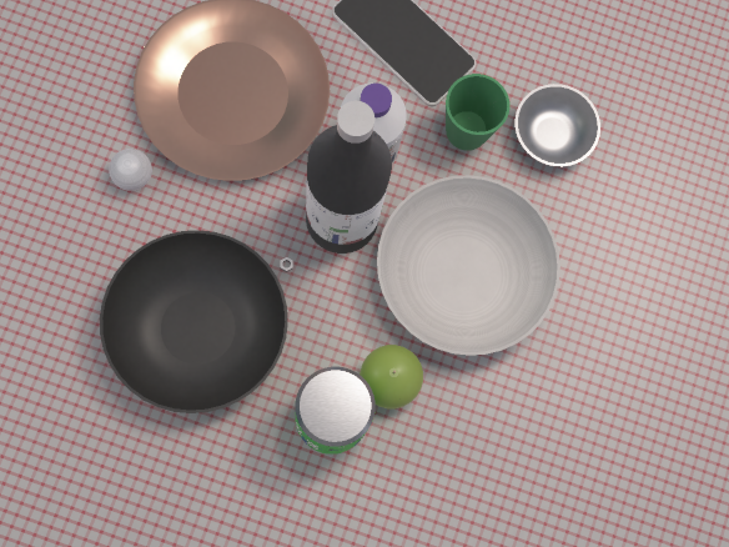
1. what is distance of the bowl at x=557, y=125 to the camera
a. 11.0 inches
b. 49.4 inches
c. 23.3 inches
b.
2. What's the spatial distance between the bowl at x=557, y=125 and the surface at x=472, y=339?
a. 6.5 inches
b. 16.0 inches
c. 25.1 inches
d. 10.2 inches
d.
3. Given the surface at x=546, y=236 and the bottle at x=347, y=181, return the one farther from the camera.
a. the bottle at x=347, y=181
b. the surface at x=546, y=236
b.
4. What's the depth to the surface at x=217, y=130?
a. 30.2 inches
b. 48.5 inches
b.
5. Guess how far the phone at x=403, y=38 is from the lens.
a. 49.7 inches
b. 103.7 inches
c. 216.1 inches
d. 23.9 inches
a.
